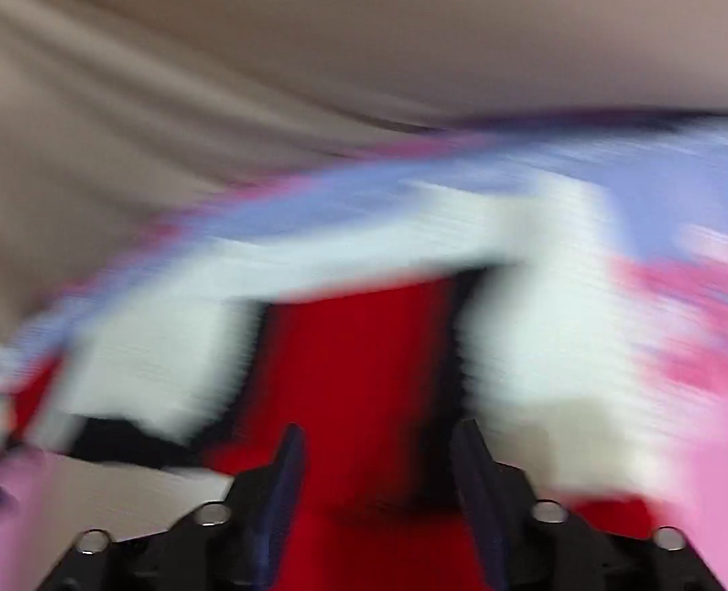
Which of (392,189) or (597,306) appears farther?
(392,189)

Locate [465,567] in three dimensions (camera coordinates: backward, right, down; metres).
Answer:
(-0.145, 0.043, 0.116)

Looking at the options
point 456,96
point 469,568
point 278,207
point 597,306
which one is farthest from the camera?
point 278,207

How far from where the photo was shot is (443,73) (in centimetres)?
32.0

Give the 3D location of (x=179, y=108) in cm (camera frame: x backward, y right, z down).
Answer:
(-40.6, -20.9, -21.8)

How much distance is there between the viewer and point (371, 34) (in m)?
0.295

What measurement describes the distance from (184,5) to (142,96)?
0.501 feet

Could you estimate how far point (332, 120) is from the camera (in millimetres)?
407

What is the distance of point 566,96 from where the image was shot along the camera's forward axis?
0.305 metres

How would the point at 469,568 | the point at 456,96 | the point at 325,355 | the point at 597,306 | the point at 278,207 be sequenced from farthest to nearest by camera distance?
the point at 278,207
the point at 456,96
the point at 325,355
the point at 597,306
the point at 469,568

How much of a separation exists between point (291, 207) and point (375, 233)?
0.132 metres

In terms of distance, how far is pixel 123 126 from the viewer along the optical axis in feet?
1.409

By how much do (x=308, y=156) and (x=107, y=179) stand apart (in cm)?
29.6

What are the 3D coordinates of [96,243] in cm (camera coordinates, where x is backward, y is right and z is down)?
(-55.1, -42.0, -9.2)

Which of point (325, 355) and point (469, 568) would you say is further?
point (325, 355)

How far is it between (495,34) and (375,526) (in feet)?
1.117

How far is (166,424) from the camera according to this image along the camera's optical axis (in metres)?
0.275

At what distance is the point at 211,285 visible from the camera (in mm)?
375

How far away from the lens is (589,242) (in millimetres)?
239

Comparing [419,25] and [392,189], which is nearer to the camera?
[419,25]

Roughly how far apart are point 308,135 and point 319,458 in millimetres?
343

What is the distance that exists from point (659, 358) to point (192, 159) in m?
0.522

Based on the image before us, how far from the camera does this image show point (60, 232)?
0.523 m
